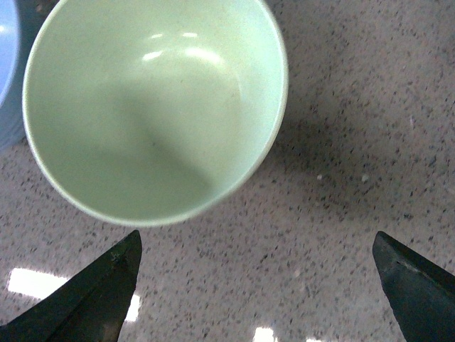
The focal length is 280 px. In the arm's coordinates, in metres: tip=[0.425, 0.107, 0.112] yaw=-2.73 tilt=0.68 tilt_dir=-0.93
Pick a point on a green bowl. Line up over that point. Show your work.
Green bowl: pixel (155, 99)
Where the gripper would land: (263, 227)
Error right in the image ≈ -0.072 m
Error up in the image ≈ 0.085 m
Image right, in the arm's axes = (cos(yaw), sin(yaw)) = (cos(-2.73), sin(-2.73)) = (-0.916, -0.400)
Image up, in the arm's axes = (-sin(yaw), cos(yaw)) = (0.400, -0.916)
Move = error right · image right + error up · image up = -0.072 · (-0.916, -0.400) + 0.085 · (0.400, -0.916) = (0.100, -0.049) m
Goal = tip + move = (0.425, 0.107) + (0.100, -0.049) = (0.525, 0.058) m
Distance to move = √(0.100² + (-0.049)²) = 0.111 m
Lined up to begin with (within 0.02 m)? 0.111 ≥ 0.02, so no
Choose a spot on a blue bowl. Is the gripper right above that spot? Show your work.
Blue bowl: pixel (21, 23)
Where the gripper would land: (263, 227)
Error right in the image ≈ -0.128 m
Error up in the image ≈ 0.111 m
Image right, in the arm's axes = (cos(yaw), sin(yaw)) = (cos(-2.73), sin(-2.73)) = (-0.916, -0.400)
Image up, in the arm's axes = (-sin(yaw), cos(yaw)) = (0.400, -0.916)
Move = error right · image right + error up · image up = -0.128 · (-0.916, -0.400) + 0.111 · (0.400, -0.916) = (0.162, -0.050) m
Goal = tip + move = (0.425, 0.107) + (0.162, -0.050) = (0.587, 0.057) m
Distance to move = √(0.162² + (-0.050)²) = 0.170 m
Lined up (within 0.02 m)? 0.170 ≥ 0.02, so no
